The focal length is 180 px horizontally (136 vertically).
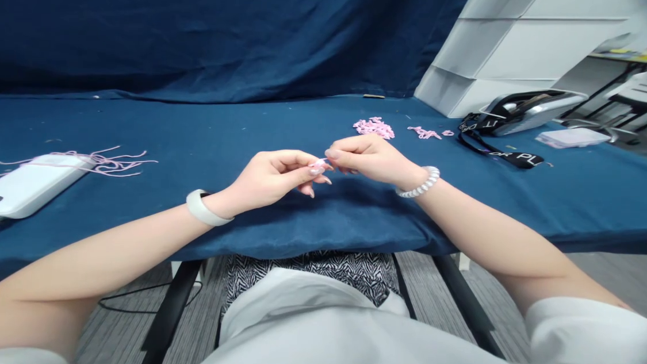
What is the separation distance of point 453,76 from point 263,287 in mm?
834

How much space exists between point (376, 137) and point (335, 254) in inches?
14.58

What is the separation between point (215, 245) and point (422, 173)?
0.273 m

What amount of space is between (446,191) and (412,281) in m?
0.920

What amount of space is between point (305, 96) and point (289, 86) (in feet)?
0.306

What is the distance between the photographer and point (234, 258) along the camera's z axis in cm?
41.2

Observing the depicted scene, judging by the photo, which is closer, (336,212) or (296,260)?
(336,212)

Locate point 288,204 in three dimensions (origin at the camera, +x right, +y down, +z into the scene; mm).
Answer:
(-54, 46, 270)

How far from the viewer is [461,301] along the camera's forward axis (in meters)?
0.318

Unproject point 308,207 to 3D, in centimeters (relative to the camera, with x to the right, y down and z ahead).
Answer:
(-2.3, 5.1, 26.8)

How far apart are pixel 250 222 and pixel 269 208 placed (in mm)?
37

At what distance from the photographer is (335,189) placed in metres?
0.302

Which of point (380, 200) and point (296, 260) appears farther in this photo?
point (296, 260)

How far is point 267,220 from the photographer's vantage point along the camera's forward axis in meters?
0.247

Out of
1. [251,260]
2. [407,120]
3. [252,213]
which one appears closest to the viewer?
[252,213]

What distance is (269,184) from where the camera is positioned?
0.185m

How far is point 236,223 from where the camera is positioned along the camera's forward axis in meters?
0.240

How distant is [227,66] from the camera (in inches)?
20.65

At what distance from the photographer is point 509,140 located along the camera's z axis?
491mm

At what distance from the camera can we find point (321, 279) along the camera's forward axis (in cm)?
32.7

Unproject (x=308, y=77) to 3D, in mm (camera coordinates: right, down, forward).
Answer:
(-48, -419, 550)

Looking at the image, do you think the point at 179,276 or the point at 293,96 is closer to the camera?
the point at 179,276

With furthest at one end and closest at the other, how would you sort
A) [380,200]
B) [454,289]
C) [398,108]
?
[398,108]
[454,289]
[380,200]
